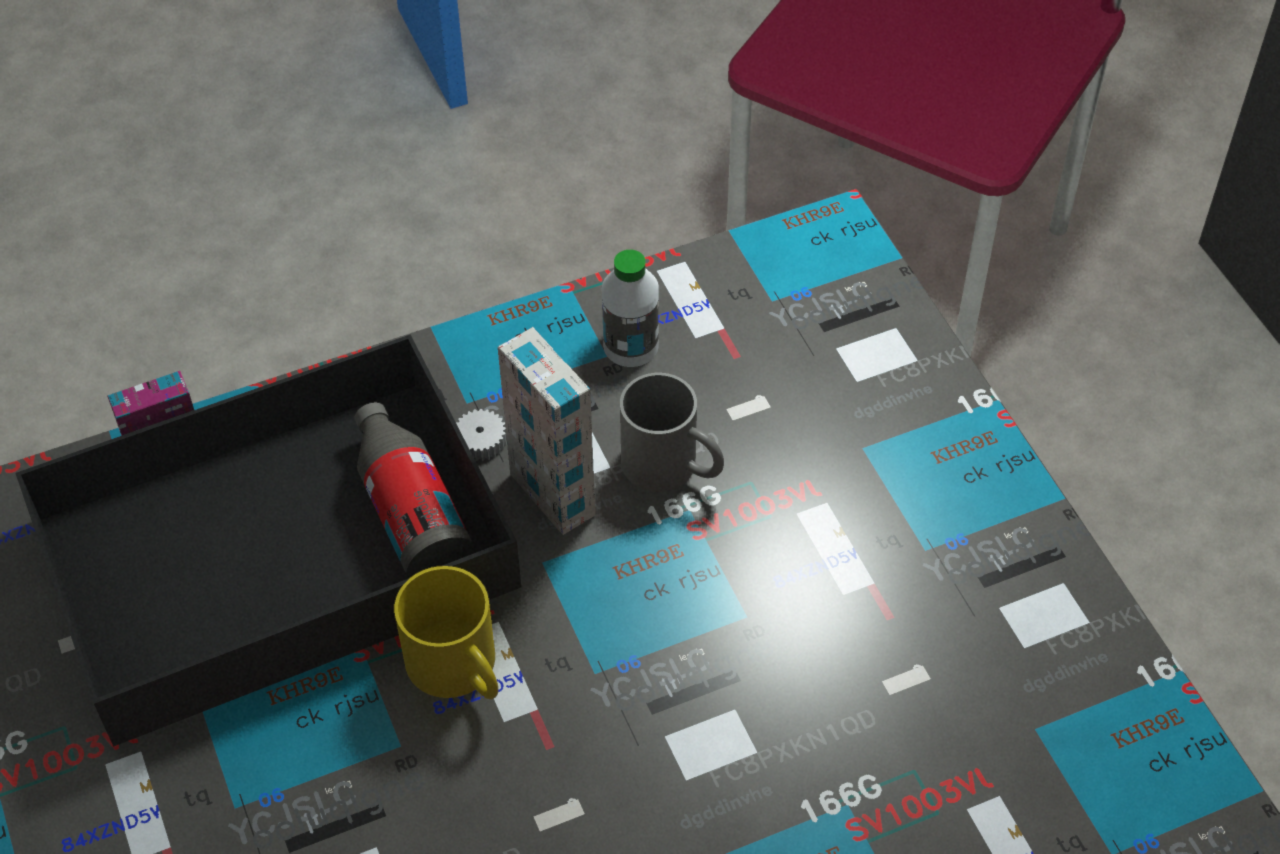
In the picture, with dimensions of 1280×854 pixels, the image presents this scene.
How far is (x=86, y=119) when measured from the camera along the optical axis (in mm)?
3353

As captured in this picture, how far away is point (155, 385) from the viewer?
72.62 inches

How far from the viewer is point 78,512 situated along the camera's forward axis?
6.106 ft

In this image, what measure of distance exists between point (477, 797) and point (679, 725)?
0.603 feet

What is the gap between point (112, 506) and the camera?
6.119 ft

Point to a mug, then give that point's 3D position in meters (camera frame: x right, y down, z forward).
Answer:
[667, 449], at (0.025, 0.020, 1.823)

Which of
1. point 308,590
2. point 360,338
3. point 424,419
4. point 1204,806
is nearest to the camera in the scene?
point 1204,806

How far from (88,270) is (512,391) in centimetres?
159.6

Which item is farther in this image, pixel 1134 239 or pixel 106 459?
pixel 1134 239

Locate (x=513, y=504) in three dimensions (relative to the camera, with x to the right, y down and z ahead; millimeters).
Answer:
(-118, 72, 1867)

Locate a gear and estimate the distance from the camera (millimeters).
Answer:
(483, 433), 1896 millimeters

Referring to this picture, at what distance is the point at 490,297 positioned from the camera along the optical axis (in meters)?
3.11

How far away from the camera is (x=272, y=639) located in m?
1.70

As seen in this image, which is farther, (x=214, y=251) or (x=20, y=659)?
(x=214, y=251)

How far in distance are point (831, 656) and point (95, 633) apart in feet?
2.15

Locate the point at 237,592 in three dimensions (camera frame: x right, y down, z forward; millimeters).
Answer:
(-363, 149, 1807)

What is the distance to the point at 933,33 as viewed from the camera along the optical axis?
109.91 inches

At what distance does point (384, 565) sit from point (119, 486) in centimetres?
26.7

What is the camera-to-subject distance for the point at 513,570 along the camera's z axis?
178.5 cm
